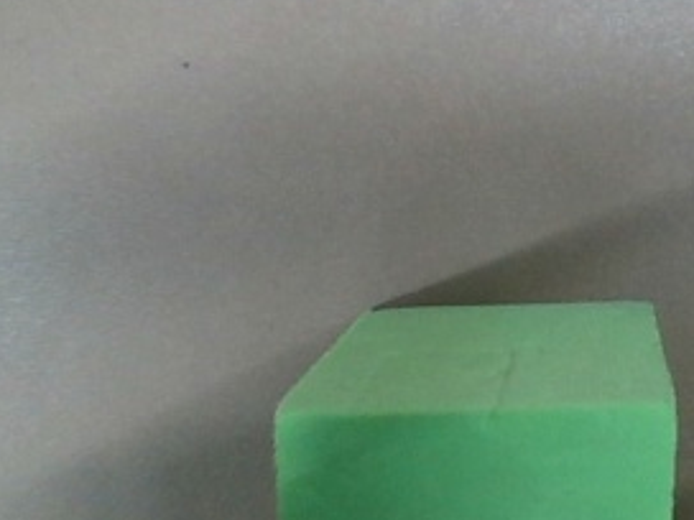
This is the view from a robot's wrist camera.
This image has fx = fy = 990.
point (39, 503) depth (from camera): 23 cm.
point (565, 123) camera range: 19 cm.
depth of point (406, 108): 20 cm.
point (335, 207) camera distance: 20 cm.
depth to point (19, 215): 22 cm.
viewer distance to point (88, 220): 22 cm.
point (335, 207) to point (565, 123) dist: 5 cm.
